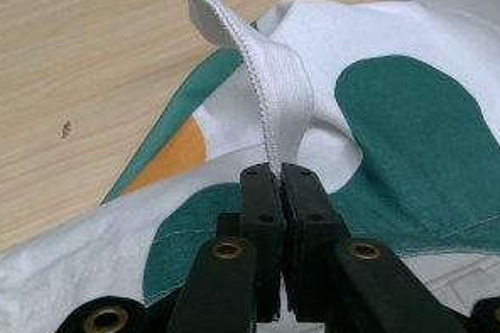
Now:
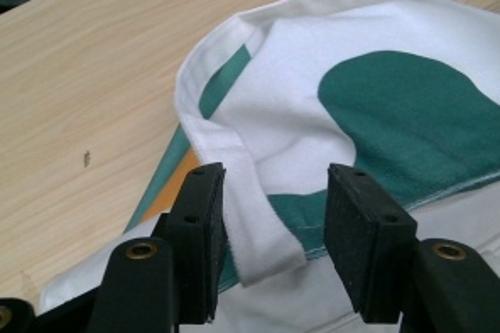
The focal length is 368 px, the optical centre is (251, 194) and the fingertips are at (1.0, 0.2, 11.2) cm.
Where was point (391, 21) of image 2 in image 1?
[413, 23]
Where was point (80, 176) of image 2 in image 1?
[56, 147]
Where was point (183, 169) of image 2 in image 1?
[169, 148]
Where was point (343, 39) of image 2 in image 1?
[364, 35]
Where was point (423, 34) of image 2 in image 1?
[443, 45]
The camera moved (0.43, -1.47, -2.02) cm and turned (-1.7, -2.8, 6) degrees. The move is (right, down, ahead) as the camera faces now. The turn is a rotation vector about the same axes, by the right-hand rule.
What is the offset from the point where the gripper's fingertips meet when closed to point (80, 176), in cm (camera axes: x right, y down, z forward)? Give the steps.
Match in image 1: (56, 147)
Lens distortion: small
Corrected for the turn = (56, 147) rotated by (1.7, 2.8, -6) degrees = (74, 156)
Disparity in y = 156 - 176 = -20 px
Pixels from centre = 156 - 194 = -38 px
Depth = (focal length * move down - pixels from centre * move ahead) / disparity = (368 * (-1.47) - (-38) * (-2.02)) / (-20) = (-540.96 - 76.76) / (-20) = -617.72 / (-20) = 30.9 cm
Right of the camera = (x - centre x) * depth / focal length = (80 - 251) * 30.9 / 368 = -14.4 cm
Down from the camera = (y - centre y) * depth / focal length = (176 - 194) * 30.9 / 368 = -1.5 cm
From the fingertips = (right, down, depth) - fingertips = (-14.4, -1.5, 30.9) - (1.0, 0.2, 11.2) = (-15.4, -1.7, 19.7) cm
Between the fingers? no
